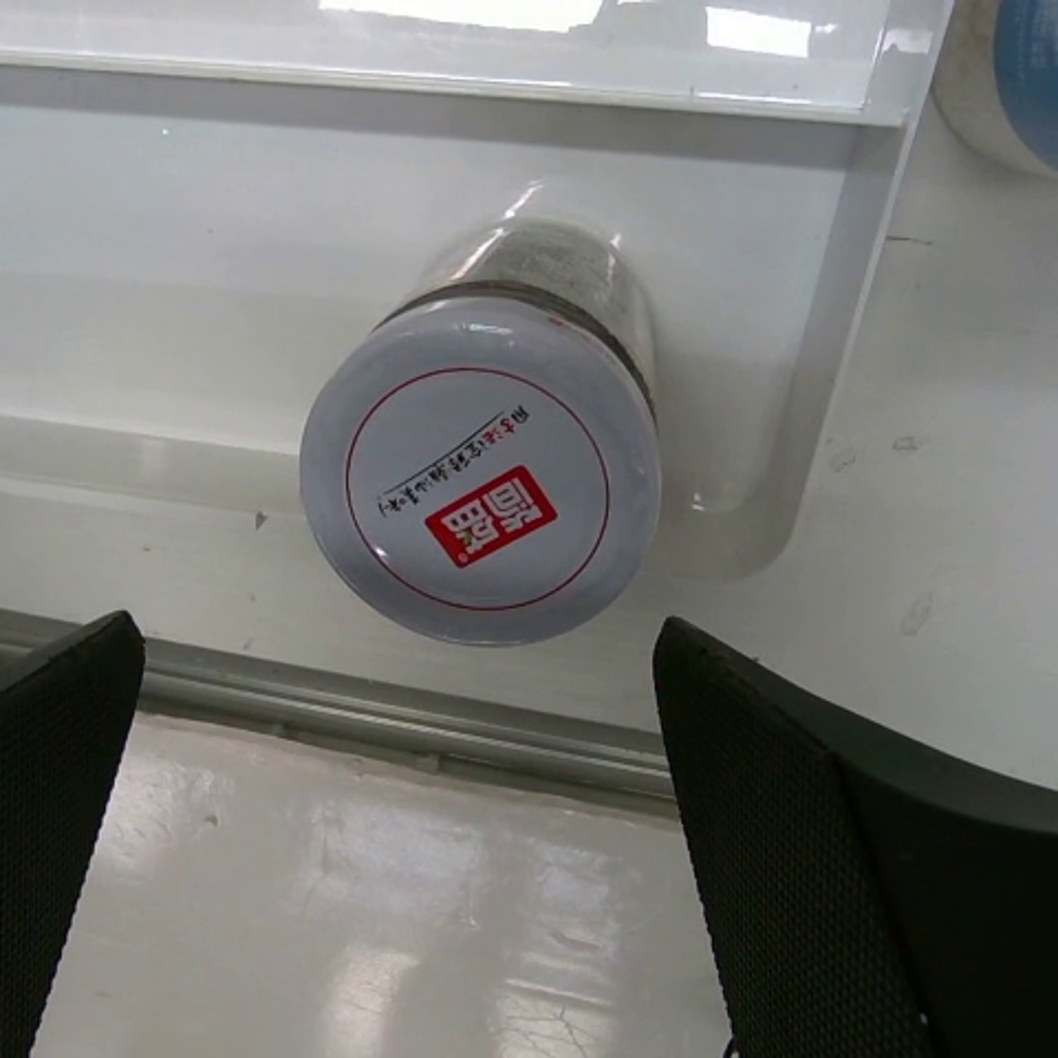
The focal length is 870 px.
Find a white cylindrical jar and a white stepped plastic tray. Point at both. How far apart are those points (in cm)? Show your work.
White cylindrical jar: at (483, 472), depth: about 14.0 cm
White stepped plastic tray: at (76, 243), depth: about 23.8 cm
Difference in the image plane: about 12.9 cm
Depth difference = 23.8 - 14.0 = 9.8 cm
Distance = sqrt(difference in the image plane^2 + depth difference^2) = sqrt(12.9^2 + 9.8^2) = 16.2 cm
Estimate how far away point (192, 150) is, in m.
0.220
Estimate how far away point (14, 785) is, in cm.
10.7
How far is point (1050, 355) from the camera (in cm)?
20.3
